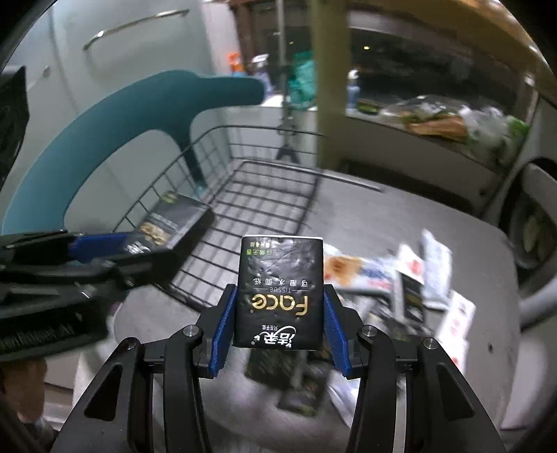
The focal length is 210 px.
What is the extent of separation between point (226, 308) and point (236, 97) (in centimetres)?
40.3

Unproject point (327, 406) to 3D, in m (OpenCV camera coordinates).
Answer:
(0.058, 0.200, 0.190)

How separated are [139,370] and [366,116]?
988 mm

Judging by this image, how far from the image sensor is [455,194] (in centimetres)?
73.5

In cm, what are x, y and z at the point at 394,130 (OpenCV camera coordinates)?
(47.0, -42.6, 70.3)

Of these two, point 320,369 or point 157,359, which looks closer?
point 157,359

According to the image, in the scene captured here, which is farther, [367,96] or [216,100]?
[367,96]

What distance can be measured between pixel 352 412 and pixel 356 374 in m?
0.203

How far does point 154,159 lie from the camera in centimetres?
74.0

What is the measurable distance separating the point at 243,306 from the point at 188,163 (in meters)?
0.463

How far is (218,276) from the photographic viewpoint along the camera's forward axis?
307mm

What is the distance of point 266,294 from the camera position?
0.371 ft

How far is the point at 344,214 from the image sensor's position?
0.355m

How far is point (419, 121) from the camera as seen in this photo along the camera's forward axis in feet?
2.260

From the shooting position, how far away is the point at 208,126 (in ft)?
3.117

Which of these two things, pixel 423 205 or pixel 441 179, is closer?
pixel 423 205

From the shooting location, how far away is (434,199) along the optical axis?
816mm
